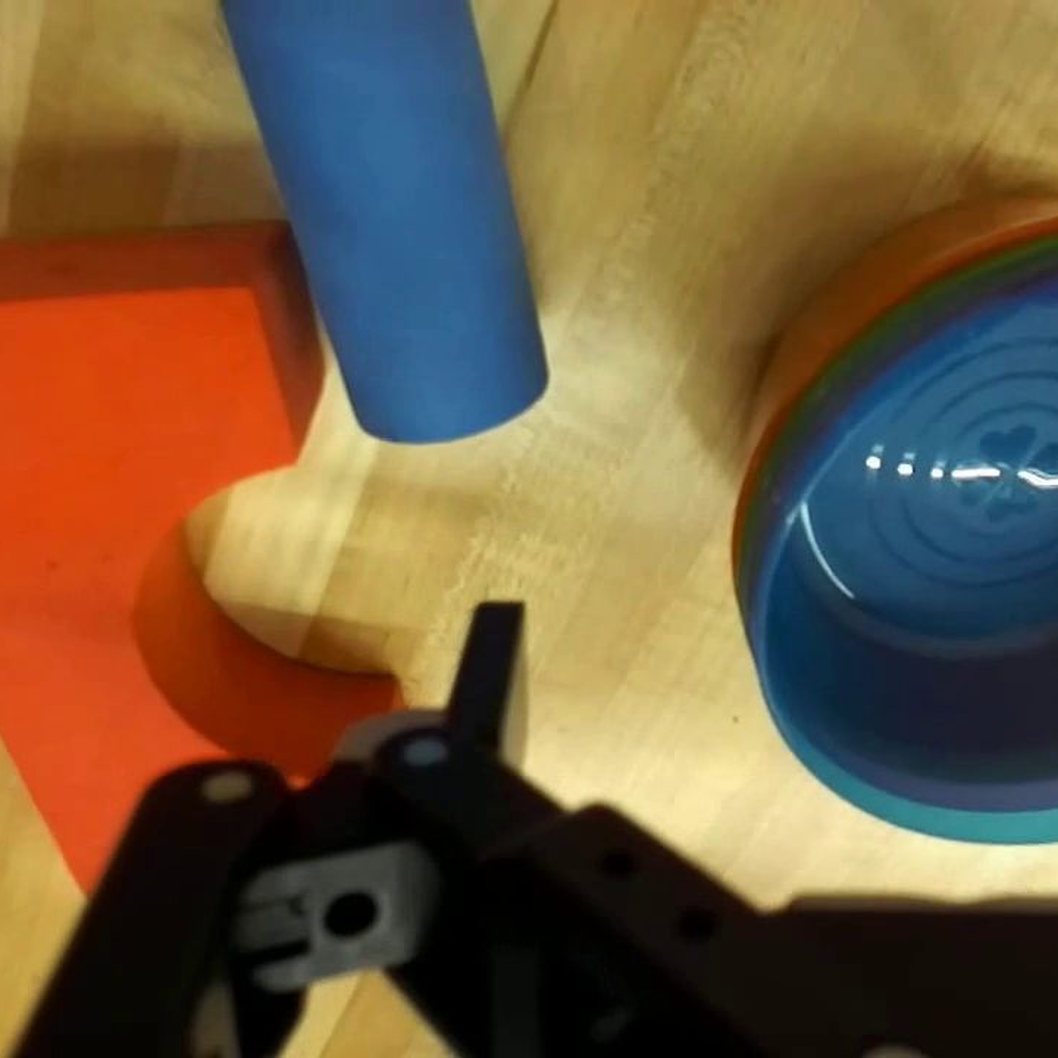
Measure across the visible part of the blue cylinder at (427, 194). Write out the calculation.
True size ≈ 3.7 cm
Endpoints: (294, 233), (506, 172)
Size in pixels = √((506 − 294)² + (233 − 172)²) = 221 px
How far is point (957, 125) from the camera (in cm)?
20.8
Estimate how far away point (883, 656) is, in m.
0.235
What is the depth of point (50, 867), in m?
0.306
